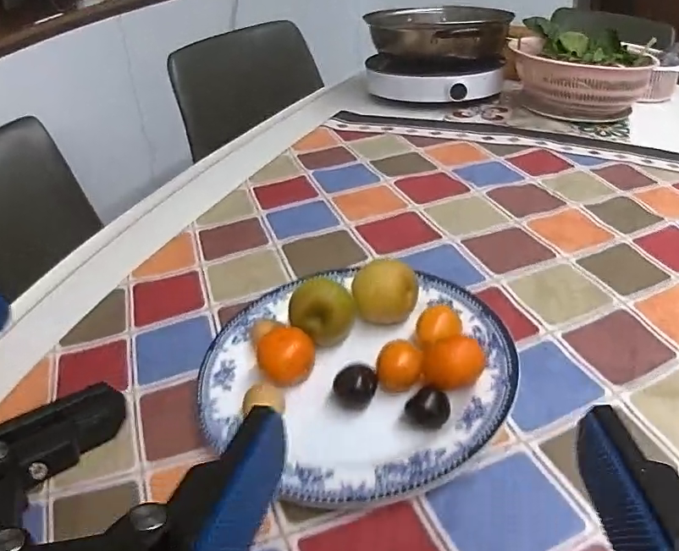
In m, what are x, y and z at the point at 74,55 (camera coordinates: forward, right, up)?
(0.968, -0.599, 0.467)

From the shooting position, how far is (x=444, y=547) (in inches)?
9.62

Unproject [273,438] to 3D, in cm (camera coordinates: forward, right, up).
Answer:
(12.0, -1.6, -3.8)

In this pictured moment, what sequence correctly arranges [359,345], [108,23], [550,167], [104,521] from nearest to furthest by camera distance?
[104,521], [359,345], [550,167], [108,23]

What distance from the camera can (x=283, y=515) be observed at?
10.78 inches

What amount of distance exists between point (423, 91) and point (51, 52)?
78.5 cm

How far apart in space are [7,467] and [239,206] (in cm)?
50.6

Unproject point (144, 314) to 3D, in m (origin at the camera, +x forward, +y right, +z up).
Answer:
(0.447, -0.177, -0.034)

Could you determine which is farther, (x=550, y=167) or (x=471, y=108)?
(x=471, y=108)

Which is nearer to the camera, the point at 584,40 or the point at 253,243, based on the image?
the point at 253,243

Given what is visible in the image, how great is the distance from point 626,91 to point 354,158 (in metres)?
0.420

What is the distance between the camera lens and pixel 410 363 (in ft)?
1.076

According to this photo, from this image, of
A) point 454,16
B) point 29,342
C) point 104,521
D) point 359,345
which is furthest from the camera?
point 454,16

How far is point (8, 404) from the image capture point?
0.366 metres

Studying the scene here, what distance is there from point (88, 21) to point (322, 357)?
3.377ft

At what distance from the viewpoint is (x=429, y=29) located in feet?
2.398

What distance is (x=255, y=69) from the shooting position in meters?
1.005

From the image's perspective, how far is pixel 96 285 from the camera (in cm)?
49.5

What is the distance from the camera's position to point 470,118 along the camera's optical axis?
76.7cm

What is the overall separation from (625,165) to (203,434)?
0.581 m

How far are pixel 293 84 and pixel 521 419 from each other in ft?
3.078

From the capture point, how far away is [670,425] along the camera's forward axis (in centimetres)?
27.6

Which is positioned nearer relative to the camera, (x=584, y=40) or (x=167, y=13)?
(x=584, y=40)
